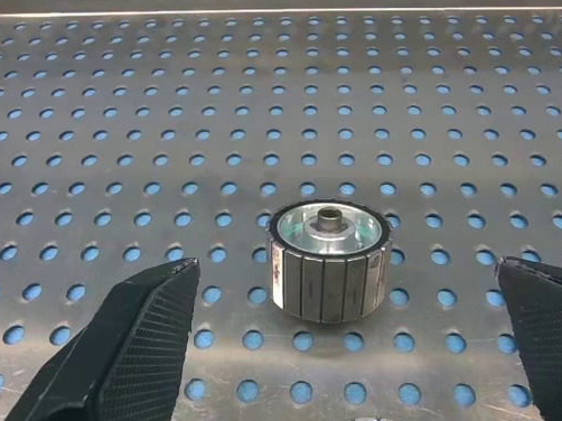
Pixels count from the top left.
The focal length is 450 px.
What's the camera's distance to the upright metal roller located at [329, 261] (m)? Approx. 0.128 meters
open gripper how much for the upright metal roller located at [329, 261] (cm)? Approx. 3.6 centimeters
